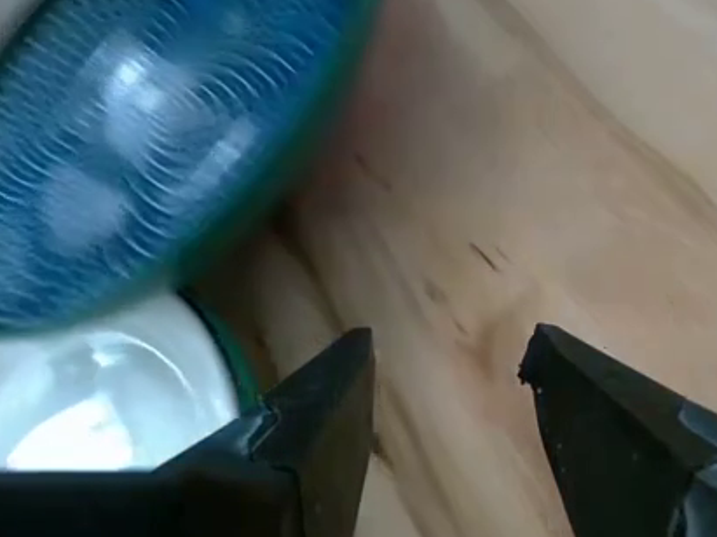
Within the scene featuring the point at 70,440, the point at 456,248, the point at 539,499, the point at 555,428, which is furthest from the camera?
the point at 70,440

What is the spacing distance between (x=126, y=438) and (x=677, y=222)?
8.96 inches

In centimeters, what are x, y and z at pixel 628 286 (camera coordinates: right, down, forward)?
(8.5, 0.6, 17.1)

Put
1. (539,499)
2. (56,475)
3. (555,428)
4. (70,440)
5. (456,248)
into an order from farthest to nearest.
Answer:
(70,440), (456,248), (539,499), (555,428), (56,475)

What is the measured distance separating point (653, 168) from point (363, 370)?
0.146m

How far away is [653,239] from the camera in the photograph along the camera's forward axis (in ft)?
0.563

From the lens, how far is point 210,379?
219 mm

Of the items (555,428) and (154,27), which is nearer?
(555,428)

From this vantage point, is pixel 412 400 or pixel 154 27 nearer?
pixel 412 400

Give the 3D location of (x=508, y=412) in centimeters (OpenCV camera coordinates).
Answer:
(4.8, 4.6, 17.7)

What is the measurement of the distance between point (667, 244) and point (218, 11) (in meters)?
0.231

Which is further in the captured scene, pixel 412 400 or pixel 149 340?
pixel 149 340

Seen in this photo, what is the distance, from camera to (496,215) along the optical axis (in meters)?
0.203

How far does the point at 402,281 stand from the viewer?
0.214 metres

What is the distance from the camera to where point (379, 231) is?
227 mm

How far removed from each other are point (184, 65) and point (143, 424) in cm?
16.9

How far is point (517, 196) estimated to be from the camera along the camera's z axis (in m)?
0.202

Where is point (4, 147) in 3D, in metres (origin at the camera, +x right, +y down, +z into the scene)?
(-0.177, -0.061, 0.298)

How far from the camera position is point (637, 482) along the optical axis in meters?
0.065

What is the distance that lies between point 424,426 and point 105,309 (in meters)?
0.119

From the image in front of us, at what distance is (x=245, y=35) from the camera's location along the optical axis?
265 millimetres

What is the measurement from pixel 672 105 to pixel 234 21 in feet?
0.650

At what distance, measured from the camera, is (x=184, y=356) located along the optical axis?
0.233 meters
